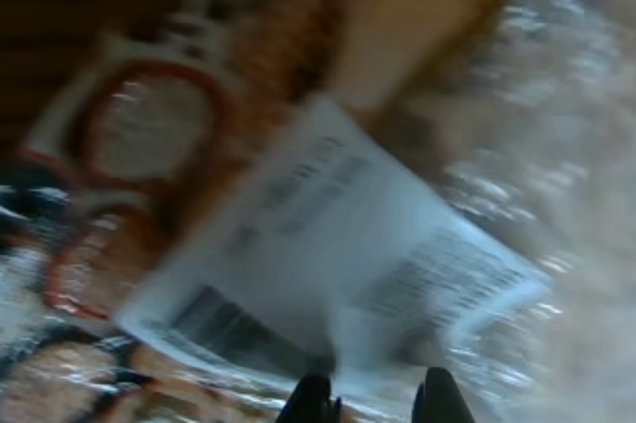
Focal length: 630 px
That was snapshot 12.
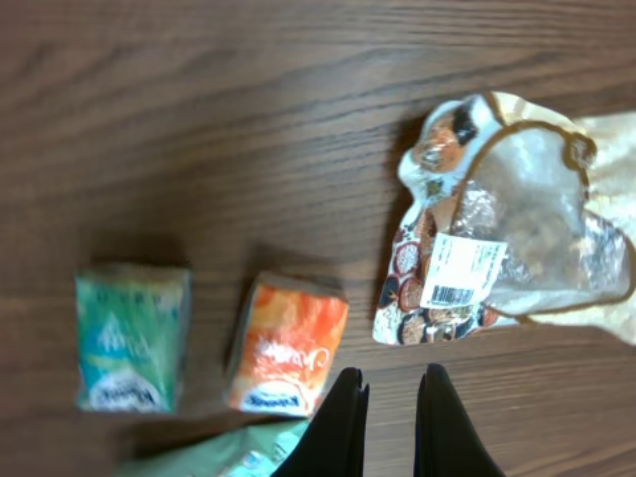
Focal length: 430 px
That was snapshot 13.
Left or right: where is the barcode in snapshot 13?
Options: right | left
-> right
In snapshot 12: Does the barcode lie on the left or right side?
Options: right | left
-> left
